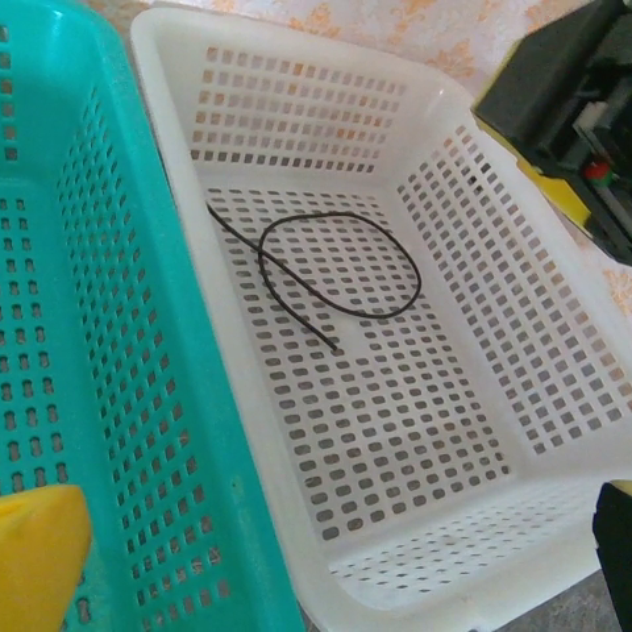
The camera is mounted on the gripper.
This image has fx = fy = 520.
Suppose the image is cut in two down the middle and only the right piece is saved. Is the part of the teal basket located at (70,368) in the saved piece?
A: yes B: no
B

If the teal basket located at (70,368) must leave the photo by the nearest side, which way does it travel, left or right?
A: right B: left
B

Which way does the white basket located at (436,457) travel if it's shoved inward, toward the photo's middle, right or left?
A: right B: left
B

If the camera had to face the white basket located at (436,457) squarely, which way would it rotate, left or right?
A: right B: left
A

